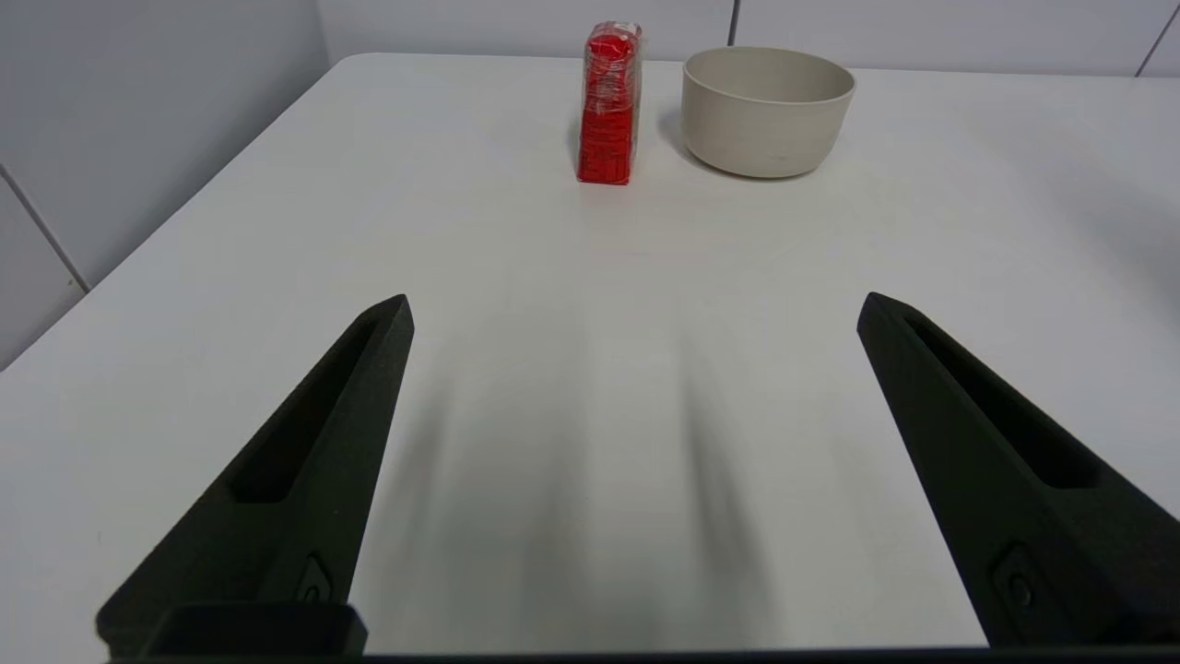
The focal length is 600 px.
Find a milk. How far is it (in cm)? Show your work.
Pixel: (608, 103)
Endpoints: (582, 101), (638, 104)
Size in pixels = sqrt((638 - 582)^2 + (104 - 101)^2) = 56 px
Actual size ≈ 3.3 cm
Distance = focal length * actual size / size in pixels = 600 * 3.3 / 56 = 35.4 cm
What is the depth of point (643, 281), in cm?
30.9
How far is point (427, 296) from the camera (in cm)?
29.5
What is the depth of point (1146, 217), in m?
0.374
